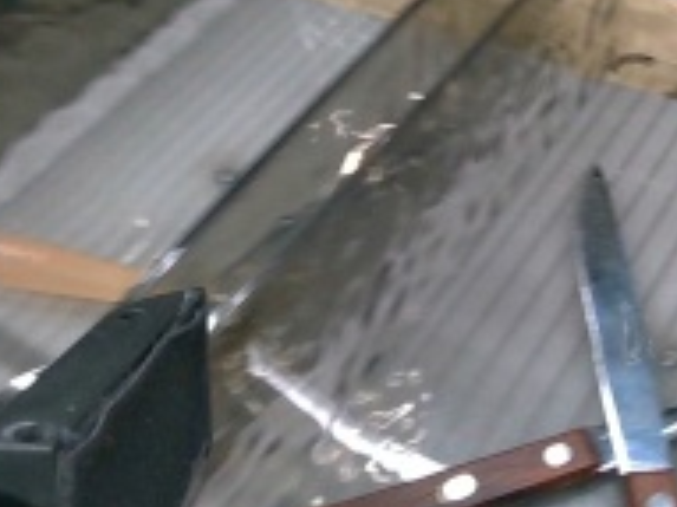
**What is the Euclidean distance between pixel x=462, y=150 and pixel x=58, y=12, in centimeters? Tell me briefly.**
Around 18.3 cm, point to point.

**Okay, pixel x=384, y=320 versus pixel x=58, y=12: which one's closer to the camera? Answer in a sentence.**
Pixel x=384, y=320 is the nearer one.

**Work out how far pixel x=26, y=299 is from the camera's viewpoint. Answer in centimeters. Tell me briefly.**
Maybe 28.1 cm.

